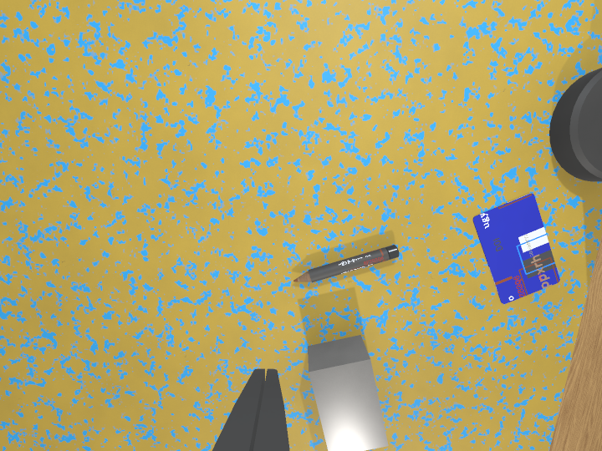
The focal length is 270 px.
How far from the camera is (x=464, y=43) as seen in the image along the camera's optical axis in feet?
0.698

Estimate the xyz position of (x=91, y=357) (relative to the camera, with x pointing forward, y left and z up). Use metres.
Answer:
(0.251, 0.193, -0.122)

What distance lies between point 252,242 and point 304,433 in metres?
0.194

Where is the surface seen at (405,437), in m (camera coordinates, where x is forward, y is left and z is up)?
(0.265, -0.101, -0.206)

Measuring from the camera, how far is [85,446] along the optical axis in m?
0.265

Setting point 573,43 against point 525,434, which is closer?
point 573,43

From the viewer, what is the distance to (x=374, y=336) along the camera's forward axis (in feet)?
0.818

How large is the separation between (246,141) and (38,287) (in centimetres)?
22.5

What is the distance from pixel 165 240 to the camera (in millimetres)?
235

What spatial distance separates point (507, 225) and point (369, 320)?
0.144 m

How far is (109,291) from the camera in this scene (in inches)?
9.52

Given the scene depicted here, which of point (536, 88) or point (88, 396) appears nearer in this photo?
point (536, 88)

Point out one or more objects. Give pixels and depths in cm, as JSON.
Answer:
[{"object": "marker", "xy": [349, 264], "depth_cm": 22.8}, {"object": "block", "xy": [346, 395], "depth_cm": 21.9}, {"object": "card", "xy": [517, 248], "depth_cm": 23.7}]

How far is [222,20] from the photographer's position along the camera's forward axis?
210 mm

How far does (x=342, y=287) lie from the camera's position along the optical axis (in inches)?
9.54

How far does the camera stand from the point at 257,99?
218 mm

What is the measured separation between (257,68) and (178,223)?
0.141 metres
